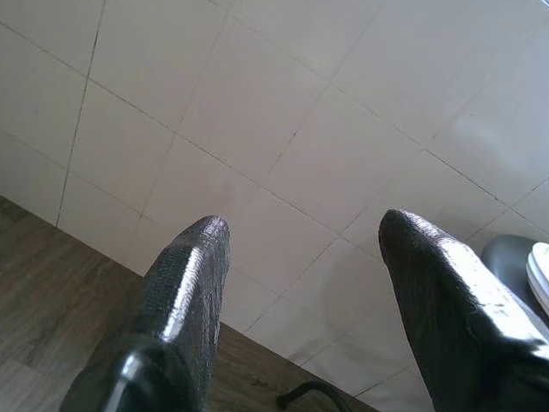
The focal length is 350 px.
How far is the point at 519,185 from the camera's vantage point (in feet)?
1.920

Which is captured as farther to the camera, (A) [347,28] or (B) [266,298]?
(B) [266,298]

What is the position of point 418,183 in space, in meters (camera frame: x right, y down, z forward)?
(0.256, -0.040, 0.622)

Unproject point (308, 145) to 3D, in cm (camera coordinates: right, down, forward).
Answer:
(6.2, -10.9, 63.2)

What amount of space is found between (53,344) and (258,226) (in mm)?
493

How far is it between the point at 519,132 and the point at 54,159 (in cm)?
92.2

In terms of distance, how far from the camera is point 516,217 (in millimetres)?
617

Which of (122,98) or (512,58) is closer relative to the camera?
(512,58)

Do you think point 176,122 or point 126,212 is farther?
point 126,212

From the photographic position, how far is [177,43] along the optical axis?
58.6 cm

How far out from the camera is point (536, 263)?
415mm

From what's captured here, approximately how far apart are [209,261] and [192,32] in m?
0.588

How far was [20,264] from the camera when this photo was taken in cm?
82.1

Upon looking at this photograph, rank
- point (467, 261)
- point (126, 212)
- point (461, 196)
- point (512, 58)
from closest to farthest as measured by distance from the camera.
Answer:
point (467, 261) → point (512, 58) → point (461, 196) → point (126, 212)

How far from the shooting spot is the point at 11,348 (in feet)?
2.289

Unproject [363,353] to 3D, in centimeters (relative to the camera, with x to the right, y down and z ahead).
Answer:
(23.1, 38.0, 90.9)

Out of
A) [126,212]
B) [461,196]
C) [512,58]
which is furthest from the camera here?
[126,212]

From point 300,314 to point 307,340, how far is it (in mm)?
98

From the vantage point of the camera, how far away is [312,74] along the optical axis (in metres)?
0.562

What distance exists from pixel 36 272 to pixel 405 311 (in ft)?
3.129

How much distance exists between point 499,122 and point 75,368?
907 millimetres

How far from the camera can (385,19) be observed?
1.631 ft

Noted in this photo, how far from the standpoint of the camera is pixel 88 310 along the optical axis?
2.689 ft
